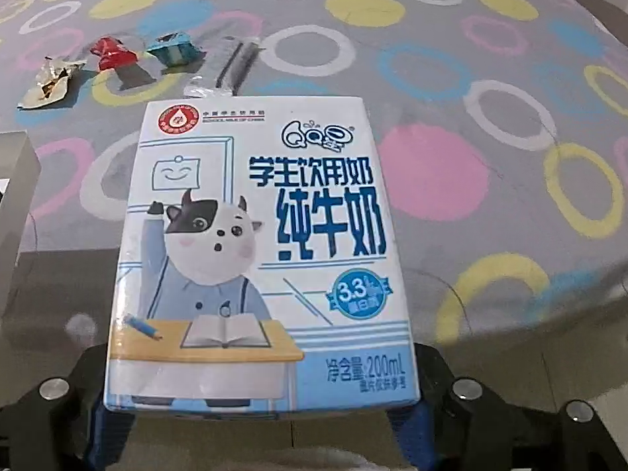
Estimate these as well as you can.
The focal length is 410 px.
the glossy printed paperboard milk carton_width (centimetres) = 6.0
the glossy printed paperboard milk carton camera range (centimetres) = 8.5
